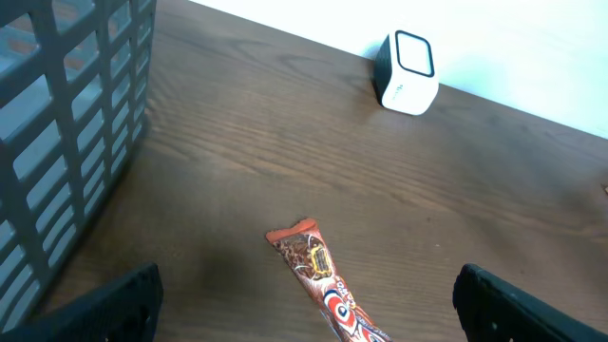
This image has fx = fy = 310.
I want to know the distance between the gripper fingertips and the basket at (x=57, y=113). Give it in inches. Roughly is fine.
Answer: Approx. 5 in
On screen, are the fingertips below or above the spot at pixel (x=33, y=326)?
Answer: Above
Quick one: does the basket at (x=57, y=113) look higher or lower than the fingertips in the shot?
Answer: Higher
